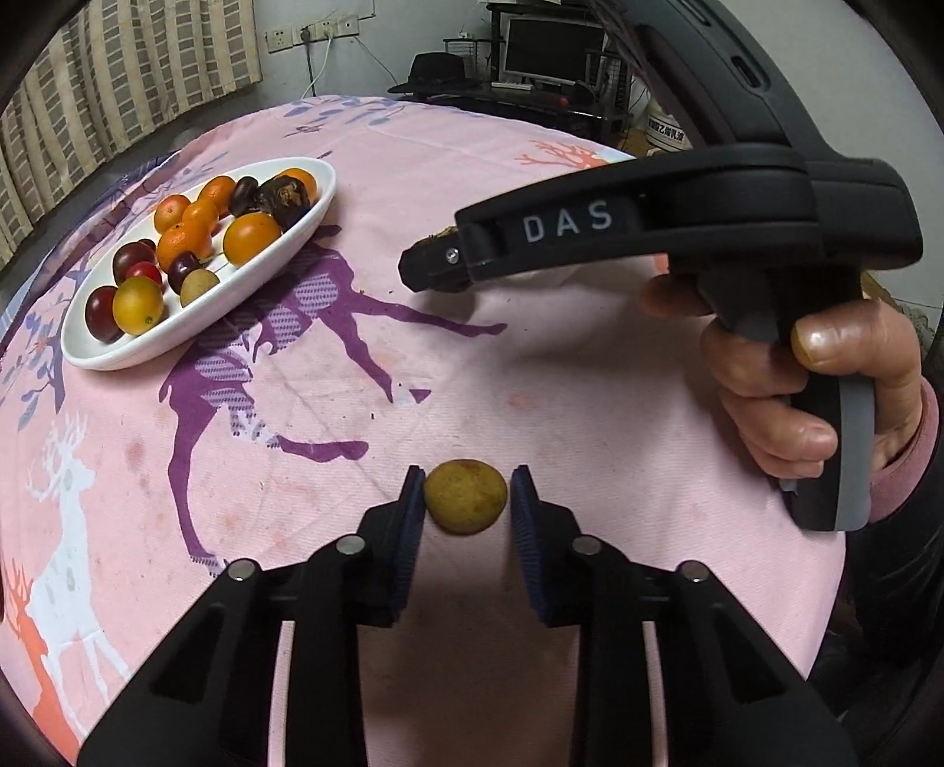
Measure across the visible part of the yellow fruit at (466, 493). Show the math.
True size ≈ 2.5 cm
Opposite edges: (466, 459), (466, 534)
Size in the image = 534 - 459 = 75 px
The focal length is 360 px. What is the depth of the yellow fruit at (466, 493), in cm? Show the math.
Distance = focal length · true size / size in the image = 360 · 2.5 / 75 = 12.0 cm
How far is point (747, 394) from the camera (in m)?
0.09
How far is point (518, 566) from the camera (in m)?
0.11
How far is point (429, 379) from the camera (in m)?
0.15
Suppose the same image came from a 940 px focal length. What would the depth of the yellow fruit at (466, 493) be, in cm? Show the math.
Distance = focal length · true size / size in the image = 940 · 2.5 / 75 = 31.3 cm
